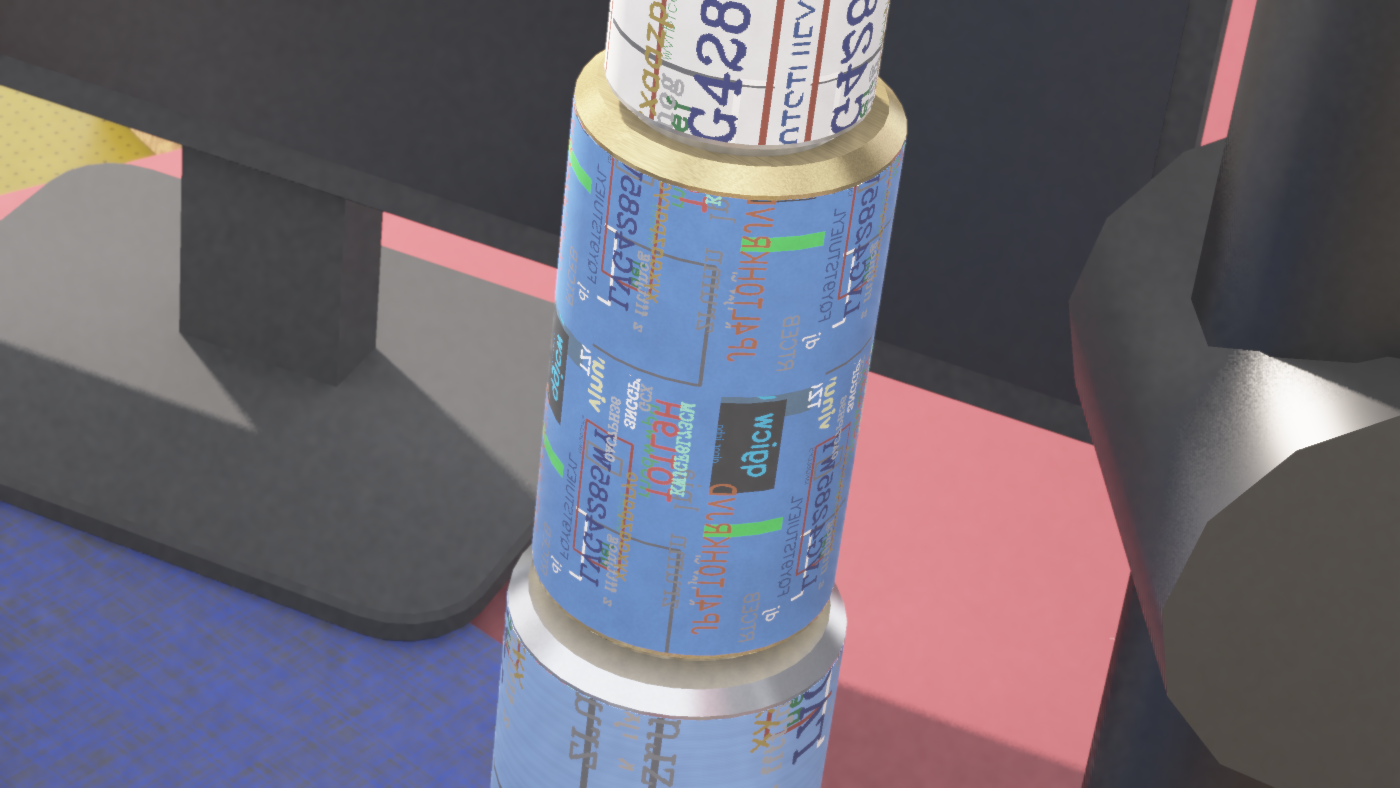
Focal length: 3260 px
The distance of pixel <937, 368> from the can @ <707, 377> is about 25 centimetres.
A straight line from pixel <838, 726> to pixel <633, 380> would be 28 centimetres long.
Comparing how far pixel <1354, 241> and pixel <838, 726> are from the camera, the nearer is pixel <1354, 241>.
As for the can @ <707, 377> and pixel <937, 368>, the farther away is pixel <937, 368>.
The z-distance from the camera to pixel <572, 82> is 88 centimetres.
